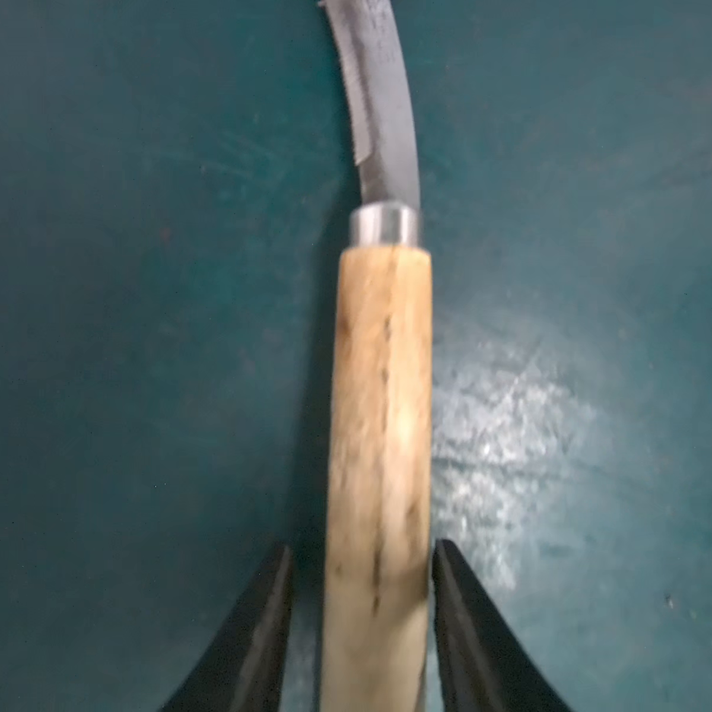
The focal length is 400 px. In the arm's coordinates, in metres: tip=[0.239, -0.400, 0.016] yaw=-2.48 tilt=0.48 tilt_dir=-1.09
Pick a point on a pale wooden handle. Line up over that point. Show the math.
Pale wooden handle: at (375, 621)
Spot straight below the gripper: (364, 572)
Error right in the picture ≈ 0.001 m
Error up in the picture ≈ -0.001 m
Picture right, in the arm's axes = (cos(yaw), sin(yaw)) = (cos(-2.48), sin(-2.48)) = (-0.789, -0.614)
Picture up, in the arm's axes = (-sin(yaw), cos(yaw)) = (0.614, -0.789)
Move = error right × picture right + error up × picture up = 0.001 × (-0.789, -0.614) + (-0.001) × (0.614, -0.789) = (-0.001, 0.000) m
Target = tip + move = (0.239, -0.400) + (-0.001, 0.000) = (0.238, -0.400) m
Distance to move = √((-0.001)² + 0.000²) = 0.001 m
Lined up before moving (within 0.02 m)? 0.001 < 0.02, so yes
